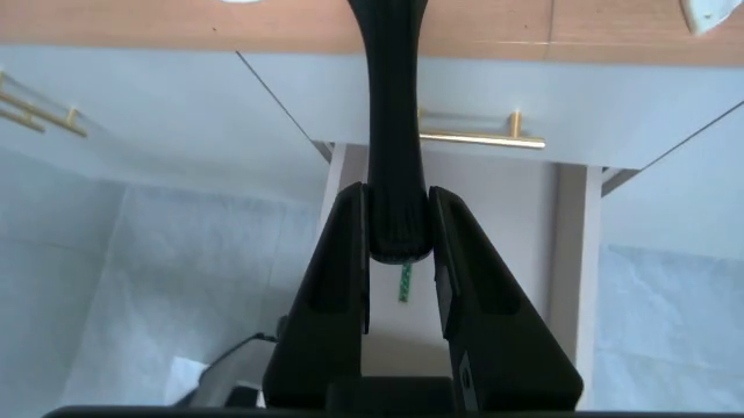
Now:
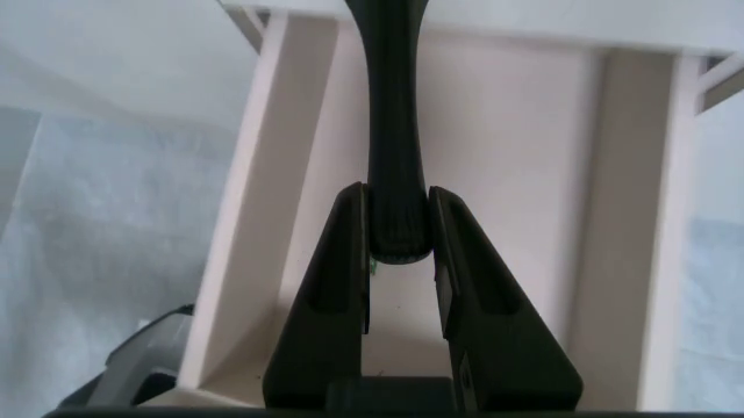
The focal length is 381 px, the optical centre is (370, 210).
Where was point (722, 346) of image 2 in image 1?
[696, 357]
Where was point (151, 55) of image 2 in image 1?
[255, 164]
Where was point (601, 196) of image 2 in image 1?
[560, 246]
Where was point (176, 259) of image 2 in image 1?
[238, 297]
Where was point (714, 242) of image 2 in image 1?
[683, 269]
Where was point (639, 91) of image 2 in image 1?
[574, 180]
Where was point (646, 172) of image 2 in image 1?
[578, 234]
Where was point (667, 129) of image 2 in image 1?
[584, 210]
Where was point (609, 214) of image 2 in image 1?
[564, 259]
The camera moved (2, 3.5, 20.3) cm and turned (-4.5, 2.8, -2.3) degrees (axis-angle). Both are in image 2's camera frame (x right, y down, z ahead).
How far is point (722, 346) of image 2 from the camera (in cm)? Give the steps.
Match in image 1: (696, 357)
Lens distortion: small
Corrected for the turn = (696, 357) rotated by (4.5, -2.8, 2.3) degrees = (652, 330)
Disparity in x = 652 − 722 = -70 px
Pixels from centre = 652 − 370 = 282 px
Depth = (focal length × move right − pixels from centre × move ahead) / disparity = (381 × 2 − 282 × 20.3) / (-70) = (762 − 5724.6) / (-70) = -4962.6 / (-70) = 70.9 cm
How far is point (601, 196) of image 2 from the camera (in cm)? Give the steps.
Match in image 1: (560, 246)
Lens distortion: small
Corrected for the turn = (560, 246) rotated by (4.5, -2.8, 2.3) degrees = (535, 223)
Disparity in x = 535 − 601 = -66 px
Pixels from centre = 535 − 370 = 165 px
Depth = (focal length × move right − pixels from centre × move ahead) / disparity = (381 × 2 − 165 × 20.3) / (-66) = (762 − 3349.5) / (-66) = -2587.5 / (-66) = 39.2 cm
